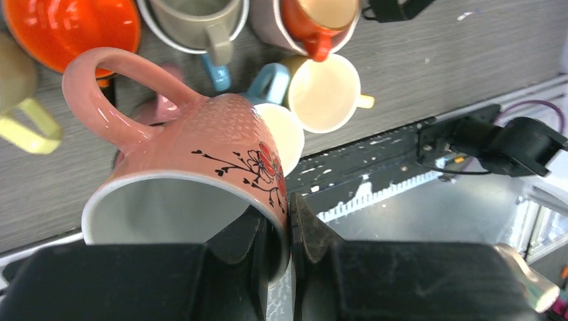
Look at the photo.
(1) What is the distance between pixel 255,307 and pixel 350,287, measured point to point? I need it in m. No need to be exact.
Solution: 0.06 m
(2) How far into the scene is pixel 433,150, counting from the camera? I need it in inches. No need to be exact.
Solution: 21 in
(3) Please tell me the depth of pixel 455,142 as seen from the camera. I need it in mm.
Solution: 521 mm
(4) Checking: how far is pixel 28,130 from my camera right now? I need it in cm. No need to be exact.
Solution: 21 cm
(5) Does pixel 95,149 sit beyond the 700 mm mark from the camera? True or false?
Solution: False
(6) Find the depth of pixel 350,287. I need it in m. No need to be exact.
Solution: 0.03 m
